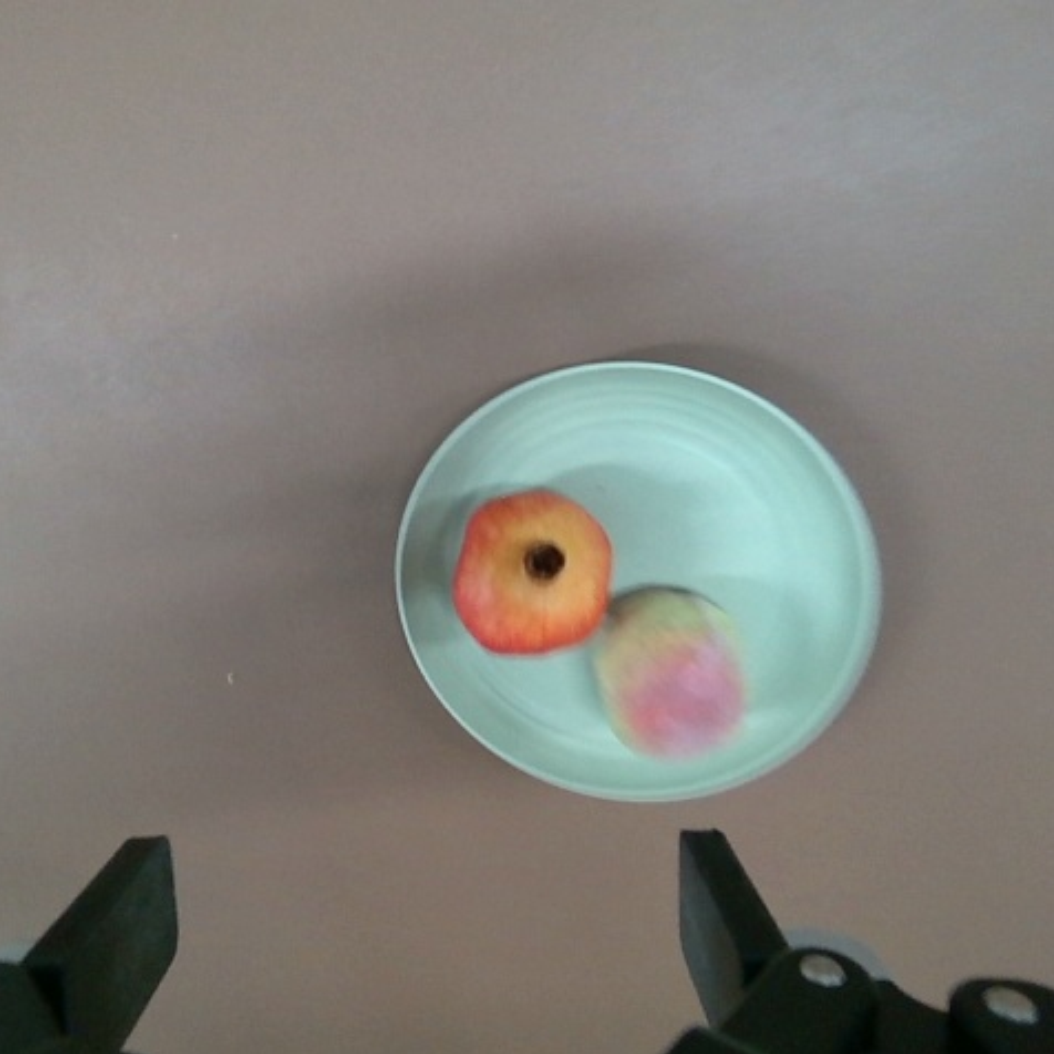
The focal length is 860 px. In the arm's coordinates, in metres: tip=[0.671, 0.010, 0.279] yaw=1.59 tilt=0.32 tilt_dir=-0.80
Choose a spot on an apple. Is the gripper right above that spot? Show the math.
Apple: at (534, 559)
Going straight down, the gripper lands at: (576, 501)
Gap right in the picture ≈ -0.013 m
Gap up in the picture ≈ -0.017 m
Picture right, in the arm's axes = (cos(yaw), sin(yaw)) = (cos(1.59), sin(1.59)) = (-0.019, 1.000)
Picture up, in the arm's axes = (-sin(yaw), cos(yaw)) = (-1.000, -0.019)
Move = gap right × picture right + gap up × picture up = -0.013 × (-0.019, 1.000) + (-0.017) × (-1.000, -0.019) = (0.017, -0.013) m
Target = tip + move = (0.671, 0.010) + (0.017, -0.013) = (0.688, -0.003) m
Distance to move = √(0.017² + (-0.013)²) = 0.021 m
Lined up (within 0.02 m)? 0.021 ≥ 0.02, so no
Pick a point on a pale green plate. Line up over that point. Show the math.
Pale green plate: at (716, 499)
Going straight down, the gripper lands at: (576, 501)
Gap right in the picture ≈ 0.061 m
Gap up in the picture ≈ -0.006 m
Picture right, in the arm's axes = (cos(yaw), sin(yaw)) = (cos(1.59), sin(1.59)) = (-0.019, 1.000)
Picture up, in the arm's axes = (-sin(yaw), cos(yaw)) = (-1.000, -0.019)
Move = gap right × picture right + gap up × picture up = 0.061 × (-0.019, 1.000) + (-0.006) × (-1.000, -0.019) = (0.005, 0.061) m
Target = tip + move = (0.671, 0.010) + (0.005, 0.061) = (0.676, 0.071) m
Distance to move = √(0.005² + 0.061²) = 0.061 m
Lined up to begin with (within 0.02 m)? 0.061 ≥ 0.02, so no
